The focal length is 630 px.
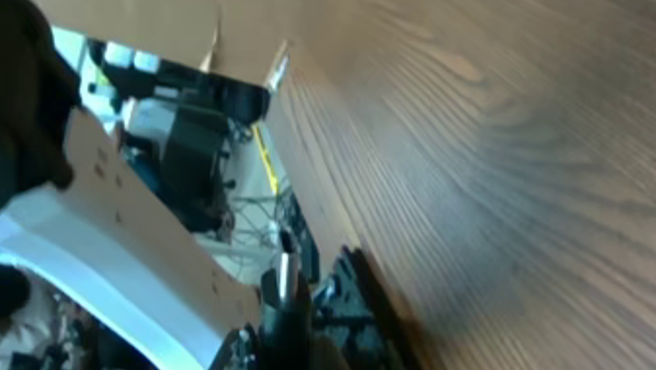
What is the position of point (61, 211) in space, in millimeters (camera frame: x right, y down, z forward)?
(-111, 11, 260)

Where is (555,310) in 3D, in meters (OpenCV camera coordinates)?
(0.132, 0.072, 0.380)

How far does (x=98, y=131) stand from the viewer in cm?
29.2

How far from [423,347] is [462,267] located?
2.86 inches

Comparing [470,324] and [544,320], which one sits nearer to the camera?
[544,320]

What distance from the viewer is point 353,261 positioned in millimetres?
600

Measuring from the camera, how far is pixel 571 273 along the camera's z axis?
1.227 ft

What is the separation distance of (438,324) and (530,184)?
130 millimetres

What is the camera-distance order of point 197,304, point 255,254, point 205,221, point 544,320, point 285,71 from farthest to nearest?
point 205,221, point 255,254, point 285,71, point 544,320, point 197,304

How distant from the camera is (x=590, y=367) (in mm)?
351

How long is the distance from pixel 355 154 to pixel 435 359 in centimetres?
25.0

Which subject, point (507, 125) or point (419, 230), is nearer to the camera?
point (507, 125)

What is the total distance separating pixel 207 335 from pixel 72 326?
160.0cm

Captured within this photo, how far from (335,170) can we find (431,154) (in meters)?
0.18

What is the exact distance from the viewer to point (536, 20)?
0.44m

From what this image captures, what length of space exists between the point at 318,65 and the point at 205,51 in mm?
184

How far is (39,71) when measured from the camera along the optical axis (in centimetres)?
26.7

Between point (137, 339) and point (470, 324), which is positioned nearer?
point (137, 339)

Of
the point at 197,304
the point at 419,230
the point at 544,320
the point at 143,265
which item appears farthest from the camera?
the point at 419,230

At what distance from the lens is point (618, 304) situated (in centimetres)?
34.2

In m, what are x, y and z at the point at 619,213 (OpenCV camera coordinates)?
(0.158, 0.015, 0.352)

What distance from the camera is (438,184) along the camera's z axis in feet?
1.69

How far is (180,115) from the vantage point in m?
3.61
